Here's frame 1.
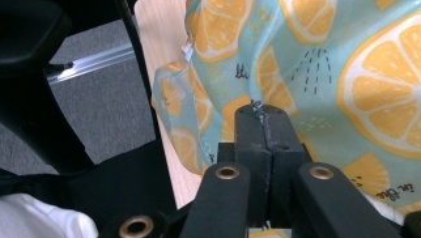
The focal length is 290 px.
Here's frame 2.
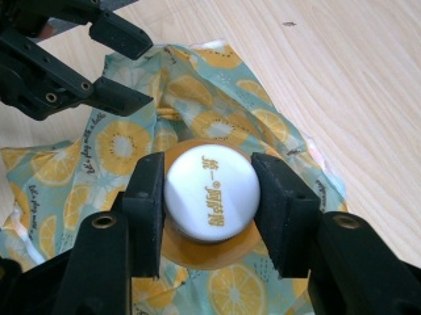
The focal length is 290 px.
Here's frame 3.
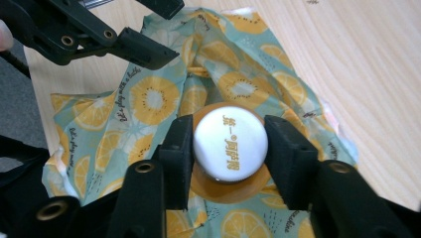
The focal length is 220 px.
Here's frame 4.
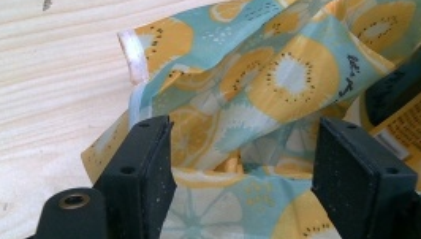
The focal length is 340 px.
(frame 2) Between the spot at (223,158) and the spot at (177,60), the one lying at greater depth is the spot at (177,60).
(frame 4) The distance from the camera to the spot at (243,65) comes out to 6.2 inches.
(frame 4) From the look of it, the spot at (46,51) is 9.4 inches from the camera.
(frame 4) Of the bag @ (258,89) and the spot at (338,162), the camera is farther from the bag @ (258,89).
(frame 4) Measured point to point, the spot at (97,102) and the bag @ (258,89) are 4.4 inches apart.
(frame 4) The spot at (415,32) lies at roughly 8.0 inches from the camera.
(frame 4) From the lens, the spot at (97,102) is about 8.8 inches away.
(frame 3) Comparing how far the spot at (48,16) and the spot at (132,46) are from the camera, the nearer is the spot at (48,16).
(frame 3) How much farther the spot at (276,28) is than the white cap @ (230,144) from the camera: 7.5 inches.
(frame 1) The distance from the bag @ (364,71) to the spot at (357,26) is 0.6 inches.
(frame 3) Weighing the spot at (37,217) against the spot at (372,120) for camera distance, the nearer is the spot at (37,217).
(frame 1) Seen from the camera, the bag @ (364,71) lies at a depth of 3.4 inches.
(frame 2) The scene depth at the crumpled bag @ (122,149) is 8.9 inches.
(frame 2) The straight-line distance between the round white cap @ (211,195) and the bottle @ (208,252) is 1.1 inches.
